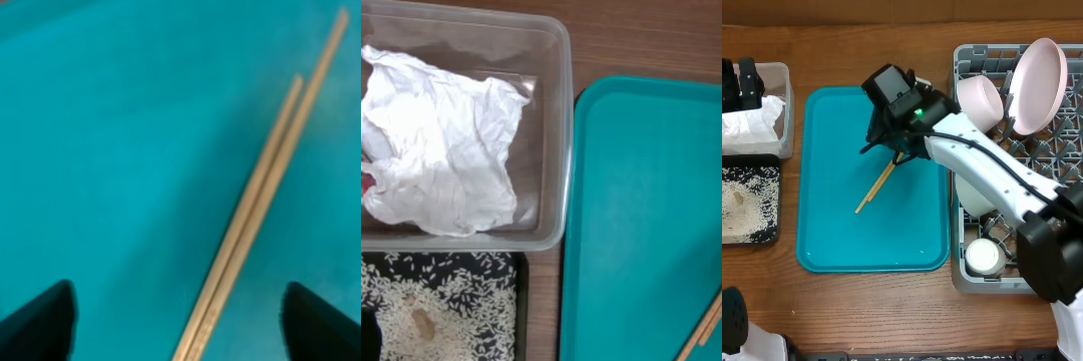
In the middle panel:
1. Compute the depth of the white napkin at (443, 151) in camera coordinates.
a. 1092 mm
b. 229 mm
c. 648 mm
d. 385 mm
d
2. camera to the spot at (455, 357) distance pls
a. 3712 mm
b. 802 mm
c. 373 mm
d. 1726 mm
c
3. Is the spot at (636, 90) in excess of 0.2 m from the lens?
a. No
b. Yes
b
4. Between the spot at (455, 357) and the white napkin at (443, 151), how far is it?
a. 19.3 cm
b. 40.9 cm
a
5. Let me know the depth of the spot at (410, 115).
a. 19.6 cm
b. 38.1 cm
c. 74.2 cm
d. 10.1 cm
b
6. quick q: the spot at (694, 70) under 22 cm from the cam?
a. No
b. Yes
a
